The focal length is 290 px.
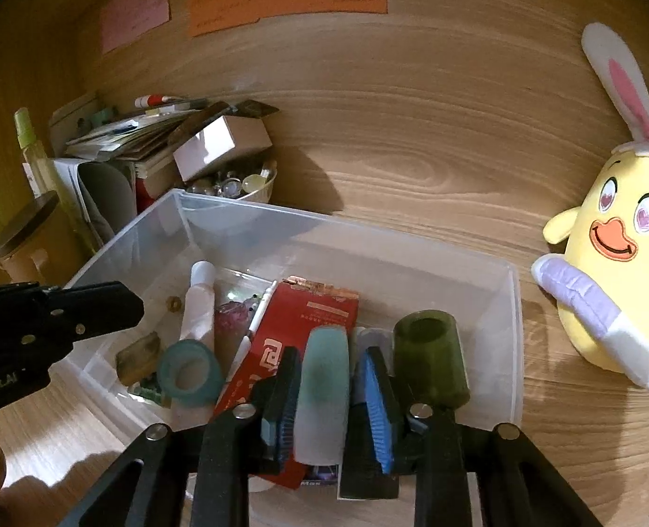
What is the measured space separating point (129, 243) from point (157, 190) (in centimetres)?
10.1

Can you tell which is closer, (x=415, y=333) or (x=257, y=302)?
(x=415, y=333)

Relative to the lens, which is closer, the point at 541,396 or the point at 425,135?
the point at 541,396

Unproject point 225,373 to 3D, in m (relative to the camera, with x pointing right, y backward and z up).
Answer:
(-0.065, -0.171, -0.070)

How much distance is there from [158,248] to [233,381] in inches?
5.23

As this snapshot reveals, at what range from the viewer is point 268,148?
287 millimetres

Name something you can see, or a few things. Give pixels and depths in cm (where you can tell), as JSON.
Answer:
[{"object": "teal tape roll", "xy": [188, 373], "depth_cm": 15.6}, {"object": "yellow plush chick", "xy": [626, 264]}, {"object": "red packet", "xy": [306, 321], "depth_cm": 17.4}, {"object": "teal-and-white tube", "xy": [325, 387]}, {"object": "clear plastic bin", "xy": [348, 227]}, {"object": "brown eraser", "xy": [139, 356], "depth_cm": 15.0}]

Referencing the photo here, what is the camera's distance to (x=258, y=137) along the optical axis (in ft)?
0.876

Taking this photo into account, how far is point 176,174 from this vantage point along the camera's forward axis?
0.268 meters

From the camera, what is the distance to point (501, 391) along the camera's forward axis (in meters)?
0.101

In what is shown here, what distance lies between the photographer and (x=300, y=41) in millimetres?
212

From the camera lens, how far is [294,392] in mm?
92

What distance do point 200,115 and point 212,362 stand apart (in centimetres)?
21.2

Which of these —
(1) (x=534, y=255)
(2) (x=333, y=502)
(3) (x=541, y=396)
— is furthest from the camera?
(1) (x=534, y=255)

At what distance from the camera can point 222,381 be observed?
15.3 cm

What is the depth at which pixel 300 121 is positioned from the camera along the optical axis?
0.269 m

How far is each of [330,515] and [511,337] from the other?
131 millimetres

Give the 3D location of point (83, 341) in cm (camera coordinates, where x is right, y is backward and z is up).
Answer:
(-17.2, -14.8, -5.1)
